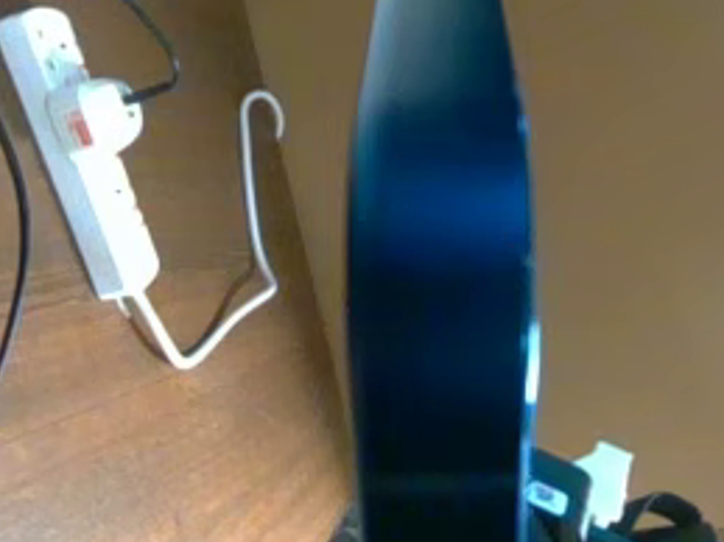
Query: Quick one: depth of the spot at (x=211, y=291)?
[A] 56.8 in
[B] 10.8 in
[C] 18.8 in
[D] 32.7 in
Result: [D] 32.7 in
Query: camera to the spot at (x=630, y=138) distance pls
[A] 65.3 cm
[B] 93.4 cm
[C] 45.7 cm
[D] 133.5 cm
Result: [B] 93.4 cm
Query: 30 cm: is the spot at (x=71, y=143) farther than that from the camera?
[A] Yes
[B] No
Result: [A] Yes
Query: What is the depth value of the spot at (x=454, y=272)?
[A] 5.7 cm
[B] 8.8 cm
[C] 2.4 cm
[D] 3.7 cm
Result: [A] 5.7 cm
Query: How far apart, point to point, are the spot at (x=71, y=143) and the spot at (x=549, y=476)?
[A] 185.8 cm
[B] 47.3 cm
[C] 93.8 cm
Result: [B] 47.3 cm
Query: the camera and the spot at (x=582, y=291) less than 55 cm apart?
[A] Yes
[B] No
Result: [B] No
